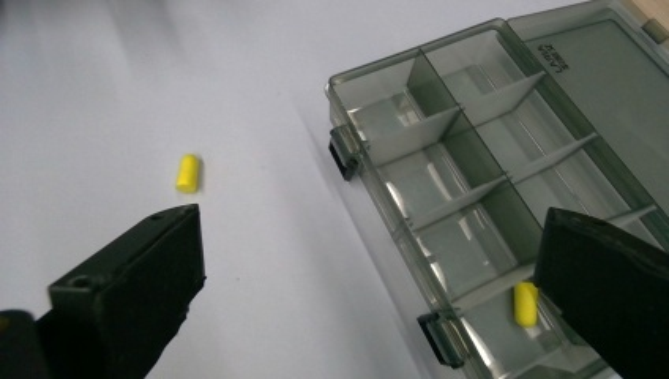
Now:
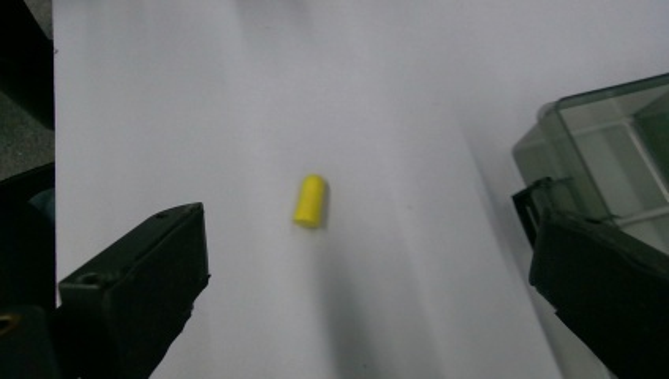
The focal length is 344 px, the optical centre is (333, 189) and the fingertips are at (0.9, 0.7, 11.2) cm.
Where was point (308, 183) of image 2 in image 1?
[185, 160]
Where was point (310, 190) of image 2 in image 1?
[187, 164]
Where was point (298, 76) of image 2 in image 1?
[174, 87]
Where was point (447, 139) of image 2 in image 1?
[286, 118]
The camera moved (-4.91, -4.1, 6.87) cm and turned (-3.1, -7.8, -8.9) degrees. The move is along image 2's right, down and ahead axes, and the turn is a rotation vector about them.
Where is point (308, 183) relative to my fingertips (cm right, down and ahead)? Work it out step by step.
In image 1: (185, 160)
Lens distortion: small
Corrected for the turn = (185, 160) rotated by (3.1, 7.8, 8.9) degrees = (244, 125)
Parallax in x = 244 - 308 = -64 px
Pixels from centre = 244 - 333 = -89 px
Depth = (focal length * move right - pixels from centre * move ahead) / parallax = (344 * (-4.91) - (-89) * 6.87) / (-64) = (-1689.04 - (-611.43)) / (-64) = -1077.61 / (-64) = 16.8 cm
Right of the camera = (x - centre x) * depth / focal length = (308 - 333) * 16.8 / 344 = -1.2 cm
Down from the camera = (y - centre y) * depth / focal length = (183 - 189) * 16.8 / 344 = -0.3 cm
Offset = (right, down, depth) - fingertips = (-1.2, -0.3, 16.8) - (0.9, 0.7, 11.2) = (-2.1, -1.0, 5.6) cm
Would the fingertips close on that exact spot? no
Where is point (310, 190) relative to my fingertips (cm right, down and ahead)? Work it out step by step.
In image 1: (187, 164)
Lens distortion: small
Corrected for the turn = (187, 164) rotated by (3.1, 7.8, 8.9) degrees = (245, 129)
Parallax in x = 245 - 310 = -65 px
Pixels from centre = 245 - 333 = -88 px
Depth = (focal length * move right - pixels from centre * move ahead) / parallax = (344 * (-4.91) - (-88) * 6.87) / (-65) = (-1689.04 - (-604.56)) / (-65) = -1084.48 / (-65) = 16.7 cm
Right of the camera = (x - centre x) * depth / focal length = (310 - 333) * 16.7 / 344 = -1.1 cm
Down from the camera = (y - centre y) * depth / focal length = (190 - 189) * 16.7 / 344 = 0.0 cm
Offset = (right, down, depth) - fingertips = (-1.1, 0.0, 16.7) - (0.9, 0.7, 11.2) = (-2.0, -0.7, 5.5) cm
Would the fingertips close on that exact spot? no
